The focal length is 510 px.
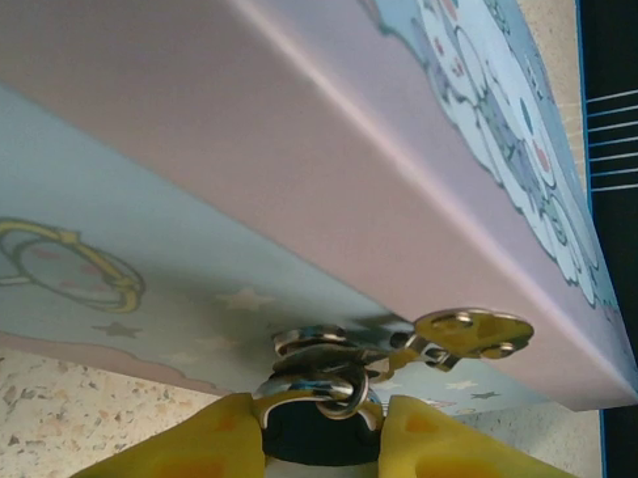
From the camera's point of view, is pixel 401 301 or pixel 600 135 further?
pixel 600 135

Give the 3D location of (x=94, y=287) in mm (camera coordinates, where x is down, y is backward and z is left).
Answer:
(6, -68, 30)

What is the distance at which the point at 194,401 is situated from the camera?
14.6cm

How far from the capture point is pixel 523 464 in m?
0.067

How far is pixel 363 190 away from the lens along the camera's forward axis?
4.8cm

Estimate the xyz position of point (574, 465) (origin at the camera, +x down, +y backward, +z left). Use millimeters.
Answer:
(202, -452, -228)

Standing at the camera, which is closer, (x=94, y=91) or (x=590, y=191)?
(x=94, y=91)

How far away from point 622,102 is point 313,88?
2.256 ft

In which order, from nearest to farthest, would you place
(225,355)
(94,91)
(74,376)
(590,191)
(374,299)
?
(94,91), (374,299), (225,355), (74,376), (590,191)

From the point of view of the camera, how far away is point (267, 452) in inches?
2.95

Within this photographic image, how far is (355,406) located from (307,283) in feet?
0.083

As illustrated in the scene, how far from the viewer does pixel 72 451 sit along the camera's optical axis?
0.388 feet

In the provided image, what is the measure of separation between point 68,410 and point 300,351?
0.243 feet

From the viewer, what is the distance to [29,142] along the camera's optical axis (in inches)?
1.70

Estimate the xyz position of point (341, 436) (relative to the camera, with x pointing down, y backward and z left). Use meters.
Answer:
(0.030, -0.077, -0.003)

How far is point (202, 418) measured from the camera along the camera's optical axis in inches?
3.13

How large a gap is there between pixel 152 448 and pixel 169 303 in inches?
0.81

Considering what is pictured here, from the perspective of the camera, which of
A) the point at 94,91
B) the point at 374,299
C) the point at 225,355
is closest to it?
the point at 94,91

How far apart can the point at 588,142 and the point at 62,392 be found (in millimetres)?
659

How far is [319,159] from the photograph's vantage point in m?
0.044

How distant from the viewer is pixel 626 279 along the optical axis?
0.591m

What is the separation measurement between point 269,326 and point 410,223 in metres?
0.035

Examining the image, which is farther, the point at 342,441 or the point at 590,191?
the point at 590,191
